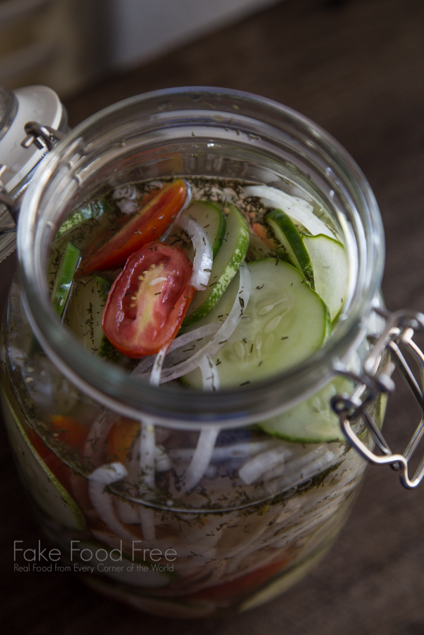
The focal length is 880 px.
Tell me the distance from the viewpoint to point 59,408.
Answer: 253 mm
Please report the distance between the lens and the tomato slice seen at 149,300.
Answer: 260 mm
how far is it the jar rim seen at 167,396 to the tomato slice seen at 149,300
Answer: 47 mm
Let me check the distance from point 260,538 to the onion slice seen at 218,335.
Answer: 63 mm
